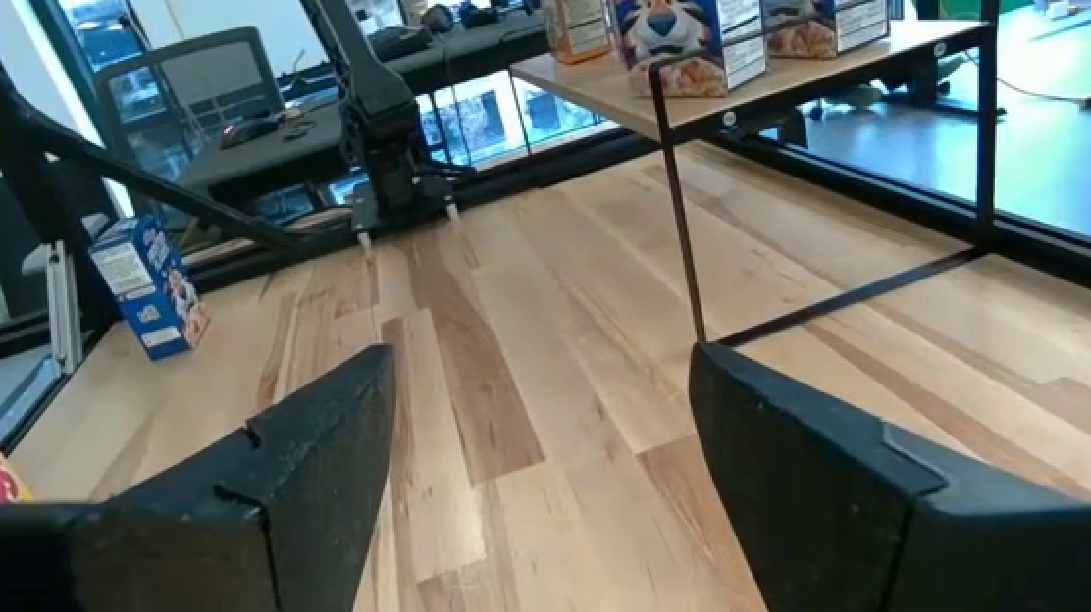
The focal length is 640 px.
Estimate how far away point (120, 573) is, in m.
0.04
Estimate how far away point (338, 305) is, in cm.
61.6
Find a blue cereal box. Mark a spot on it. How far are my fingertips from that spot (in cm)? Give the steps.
Where the fingertips would meet: at (554, 368), depth ≈ 10.9 cm
Blue cereal box: at (136, 257), depth ≈ 56.2 cm
Forward = object depth - fingertip depth = 56.2 - 10.9 = 45.3 cm
Right of the fingertips ≈ -32.7 cm
Down from the fingertips ≈ -2.0 cm
Total distance = sqrt(forward^2 + right^2 + down^2) = sqrt(45.3^2 + (-32.7)^2 + (-2.0)^2) = 55.9 cm
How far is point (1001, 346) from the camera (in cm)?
33.6
